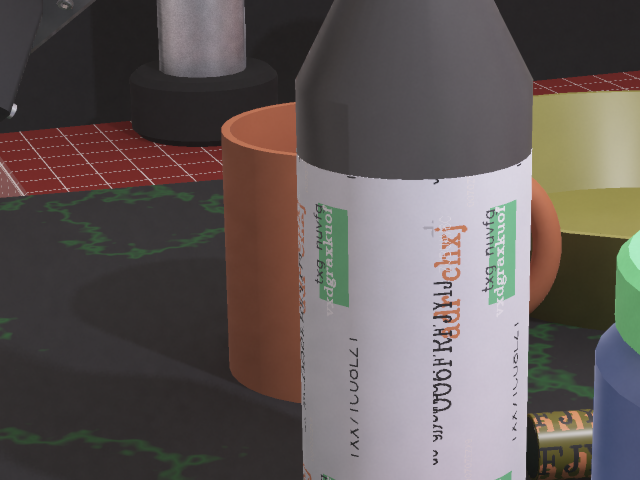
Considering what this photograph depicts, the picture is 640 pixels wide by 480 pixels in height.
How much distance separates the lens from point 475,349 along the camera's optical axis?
0.475 metres

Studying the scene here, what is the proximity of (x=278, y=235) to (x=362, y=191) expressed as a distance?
13.8 centimetres

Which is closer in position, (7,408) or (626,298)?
(626,298)

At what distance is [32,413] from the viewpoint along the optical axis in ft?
1.993

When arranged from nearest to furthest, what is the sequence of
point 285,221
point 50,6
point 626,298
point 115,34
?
point 626,298
point 50,6
point 285,221
point 115,34

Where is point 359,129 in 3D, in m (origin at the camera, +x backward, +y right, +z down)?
(-0.457, 0.010, -0.028)

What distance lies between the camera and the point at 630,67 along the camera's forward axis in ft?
3.874

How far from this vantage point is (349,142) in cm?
46.0

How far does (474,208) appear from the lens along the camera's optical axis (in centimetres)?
46.3

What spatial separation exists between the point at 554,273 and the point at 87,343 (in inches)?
7.07

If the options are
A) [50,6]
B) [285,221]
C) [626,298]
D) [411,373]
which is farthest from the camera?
[285,221]

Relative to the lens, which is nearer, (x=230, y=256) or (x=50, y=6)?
(x=50, y=6)

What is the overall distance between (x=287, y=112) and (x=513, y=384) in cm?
19.8

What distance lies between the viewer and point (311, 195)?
1.560ft

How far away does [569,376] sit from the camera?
24.84 inches

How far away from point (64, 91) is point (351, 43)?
61.7cm

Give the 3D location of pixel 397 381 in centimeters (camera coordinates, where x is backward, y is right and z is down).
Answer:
(-47.4, 2.1, 3.8)

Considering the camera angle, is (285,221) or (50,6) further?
(285,221)

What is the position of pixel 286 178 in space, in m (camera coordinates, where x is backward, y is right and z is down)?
(-0.589, -0.011, -0.020)

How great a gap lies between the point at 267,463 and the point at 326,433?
0.257 ft

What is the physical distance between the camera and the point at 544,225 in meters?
0.610

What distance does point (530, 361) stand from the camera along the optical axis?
64.5 centimetres

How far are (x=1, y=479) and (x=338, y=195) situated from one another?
0.538ft
